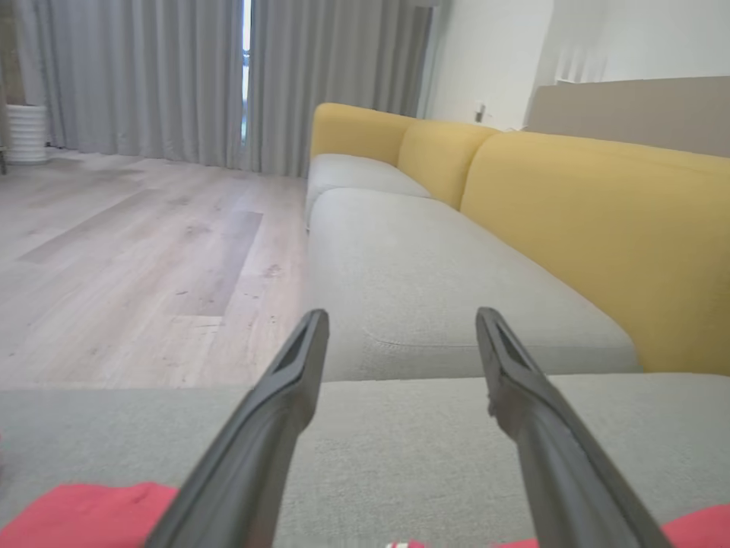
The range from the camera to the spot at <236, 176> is 304.0 cm.
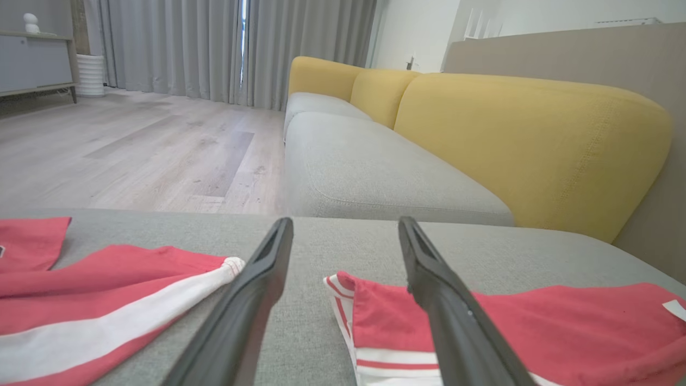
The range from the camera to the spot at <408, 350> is 17.8 cm.
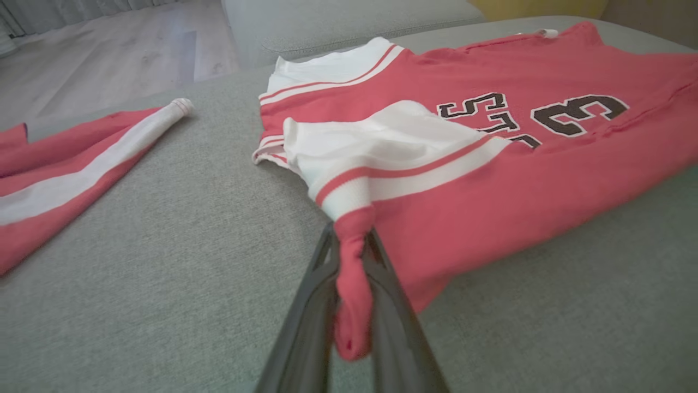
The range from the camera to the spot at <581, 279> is 13.8 cm.
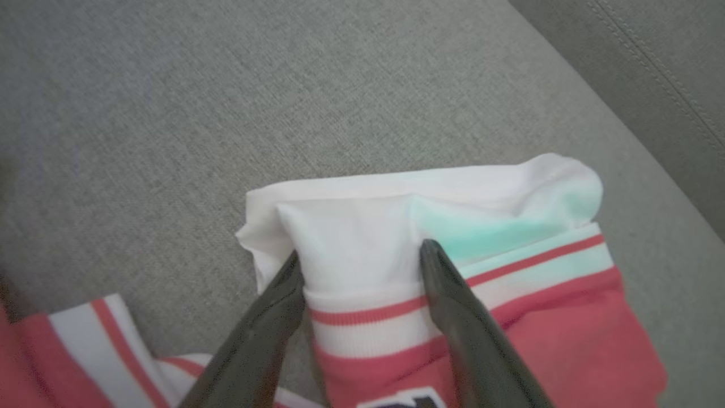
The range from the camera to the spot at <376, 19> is 12.3 cm.
